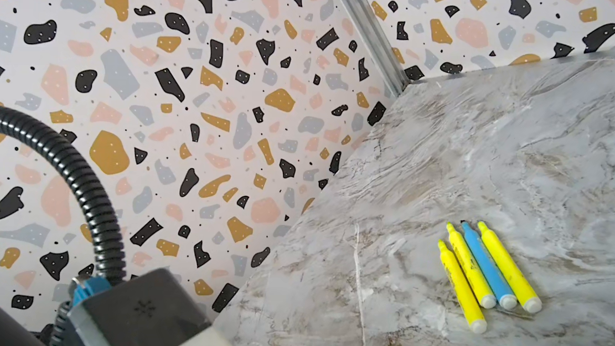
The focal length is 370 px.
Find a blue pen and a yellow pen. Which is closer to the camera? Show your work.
Blue pen: pixel (489, 267), depth ≈ 37.7 cm
Yellow pen: pixel (529, 300), depth ≈ 33.1 cm
Compare the depths: 33.1 < 37.7
Closer to the camera: yellow pen
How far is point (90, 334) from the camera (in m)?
0.09
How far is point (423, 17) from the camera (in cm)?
70.6
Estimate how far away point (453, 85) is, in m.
0.69
